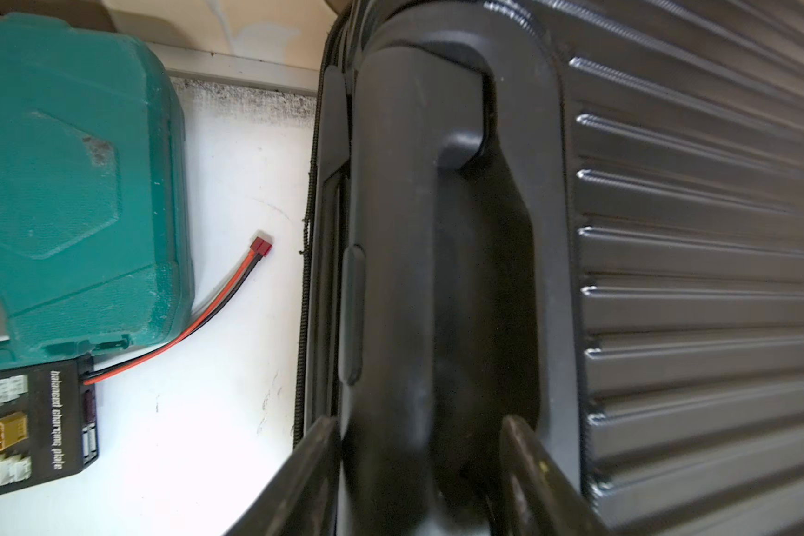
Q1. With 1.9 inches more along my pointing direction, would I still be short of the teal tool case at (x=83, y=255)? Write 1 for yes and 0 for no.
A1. 1

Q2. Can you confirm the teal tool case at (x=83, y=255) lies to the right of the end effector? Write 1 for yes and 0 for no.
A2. 0

